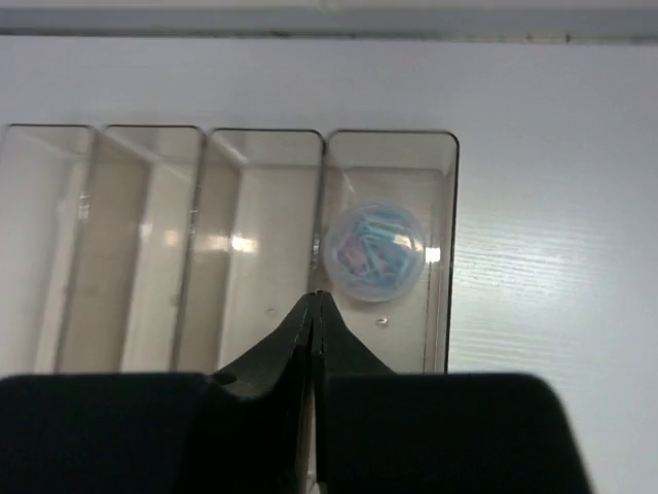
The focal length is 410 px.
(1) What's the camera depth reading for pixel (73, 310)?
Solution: 280 mm.
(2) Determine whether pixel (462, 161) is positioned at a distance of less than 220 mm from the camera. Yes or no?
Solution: No.
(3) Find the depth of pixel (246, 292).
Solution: 294 mm.
